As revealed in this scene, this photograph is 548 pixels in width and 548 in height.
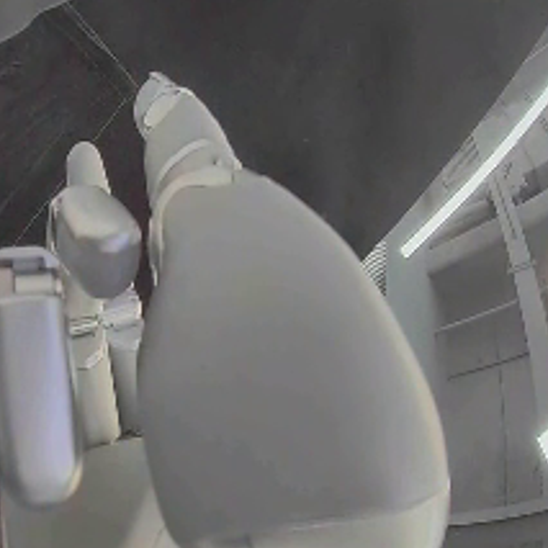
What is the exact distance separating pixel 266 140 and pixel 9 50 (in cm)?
87.3

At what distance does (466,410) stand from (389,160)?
2.052 metres

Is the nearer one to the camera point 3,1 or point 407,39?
point 3,1

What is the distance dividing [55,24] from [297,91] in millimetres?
805

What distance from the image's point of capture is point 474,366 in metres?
2.663

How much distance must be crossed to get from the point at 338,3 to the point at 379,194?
0.617 meters

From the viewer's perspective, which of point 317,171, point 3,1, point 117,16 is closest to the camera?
point 3,1

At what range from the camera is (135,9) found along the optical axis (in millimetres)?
883

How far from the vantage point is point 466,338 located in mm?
2728

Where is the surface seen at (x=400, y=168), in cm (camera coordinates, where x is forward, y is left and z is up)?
(131.4, -49.9, 31.2)

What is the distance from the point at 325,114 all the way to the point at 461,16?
56.4cm

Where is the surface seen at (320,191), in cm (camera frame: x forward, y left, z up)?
(134.1, -18.3, 24.9)

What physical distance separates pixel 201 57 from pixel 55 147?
0.517 metres

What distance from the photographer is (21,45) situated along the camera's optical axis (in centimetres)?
71.6

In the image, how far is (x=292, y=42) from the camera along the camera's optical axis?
1014mm

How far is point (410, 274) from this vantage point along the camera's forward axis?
258.1 cm

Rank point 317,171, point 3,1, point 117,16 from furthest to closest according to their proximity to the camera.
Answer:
1. point 317,171
2. point 117,16
3. point 3,1

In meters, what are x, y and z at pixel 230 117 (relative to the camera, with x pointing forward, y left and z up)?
(1.131, 0.138, 0.427)

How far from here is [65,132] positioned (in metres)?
0.826

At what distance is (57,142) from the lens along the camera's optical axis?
2.659 ft

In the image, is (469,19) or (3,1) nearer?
(3,1)

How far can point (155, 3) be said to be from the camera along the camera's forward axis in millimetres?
885
